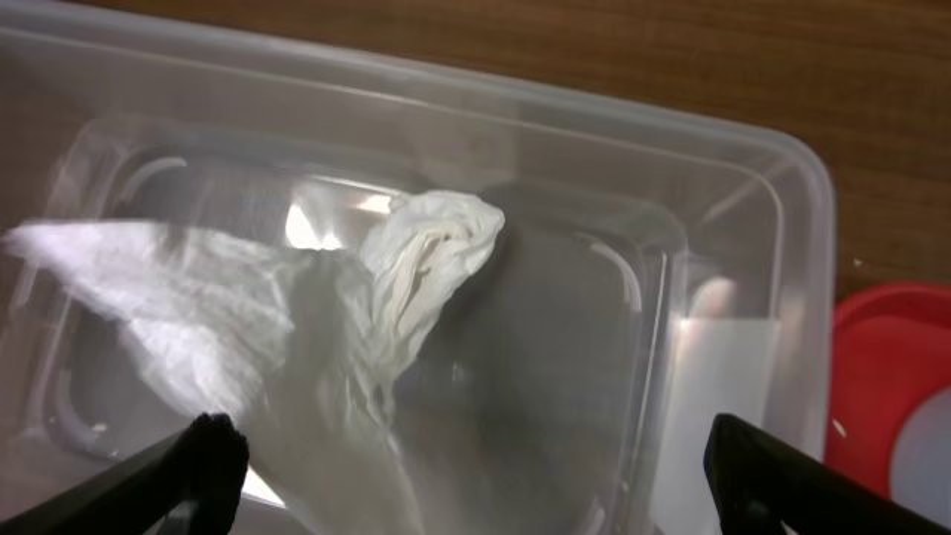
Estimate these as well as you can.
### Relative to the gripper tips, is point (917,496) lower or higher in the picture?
Lower.

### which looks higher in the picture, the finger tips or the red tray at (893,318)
The red tray at (893,318).

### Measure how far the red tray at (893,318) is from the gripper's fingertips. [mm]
About 231 mm.

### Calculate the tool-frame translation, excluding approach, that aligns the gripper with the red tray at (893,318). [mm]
194 mm to the right and 45 mm down.

